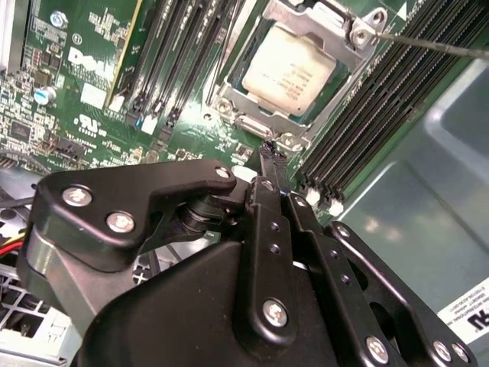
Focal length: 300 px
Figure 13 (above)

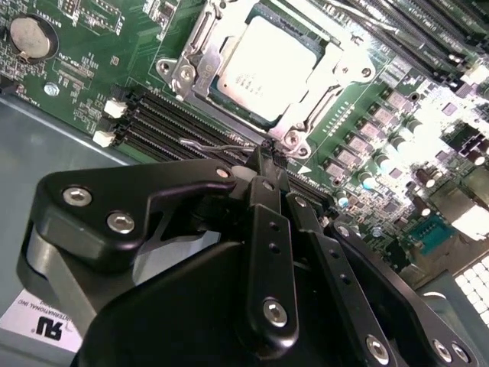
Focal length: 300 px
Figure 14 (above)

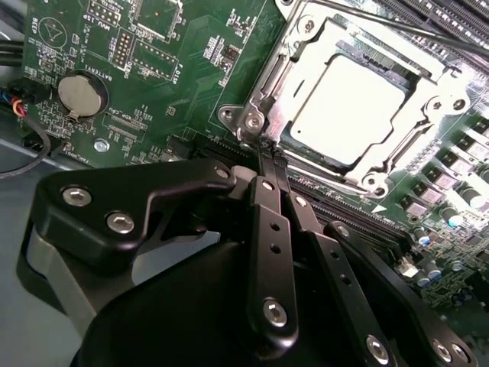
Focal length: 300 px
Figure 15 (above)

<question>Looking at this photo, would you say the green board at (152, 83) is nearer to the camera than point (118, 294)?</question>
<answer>no</answer>
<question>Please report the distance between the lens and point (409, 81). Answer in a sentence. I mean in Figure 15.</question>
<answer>Point (409, 81) sits about 0.134 m away.</answer>
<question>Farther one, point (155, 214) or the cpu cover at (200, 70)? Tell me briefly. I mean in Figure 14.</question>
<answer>The cpu cover at (200, 70), by depth.</answer>
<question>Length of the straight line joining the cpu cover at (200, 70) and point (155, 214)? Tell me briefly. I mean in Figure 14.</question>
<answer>Around 0.097 m, point to point.</answer>
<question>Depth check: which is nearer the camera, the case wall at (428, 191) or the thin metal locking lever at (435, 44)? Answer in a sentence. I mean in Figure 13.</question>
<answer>The thin metal locking lever is in front.</answer>
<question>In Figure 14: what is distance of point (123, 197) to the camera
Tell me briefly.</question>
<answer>About 0.078 m.</answer>
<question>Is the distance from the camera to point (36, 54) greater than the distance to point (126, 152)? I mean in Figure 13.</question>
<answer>no</answer>
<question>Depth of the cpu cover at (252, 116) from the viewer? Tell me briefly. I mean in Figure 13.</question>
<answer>Somewhere near 0.184 m.</answer>
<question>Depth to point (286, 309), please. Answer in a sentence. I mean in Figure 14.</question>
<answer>The camera is 0.066 m from point (286, 309).</answer>
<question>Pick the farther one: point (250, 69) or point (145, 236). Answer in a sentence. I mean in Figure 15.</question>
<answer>Point (250, 69) is farther.</answer>
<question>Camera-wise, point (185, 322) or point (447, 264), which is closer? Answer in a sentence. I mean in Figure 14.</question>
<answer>Pretty sure it's point (185, 322).</answer>
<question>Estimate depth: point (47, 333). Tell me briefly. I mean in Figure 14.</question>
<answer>Depth: 0.103 m.</answer>
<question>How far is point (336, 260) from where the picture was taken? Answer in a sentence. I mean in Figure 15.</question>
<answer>It's roughly 0.092 m from the lens.</answer>
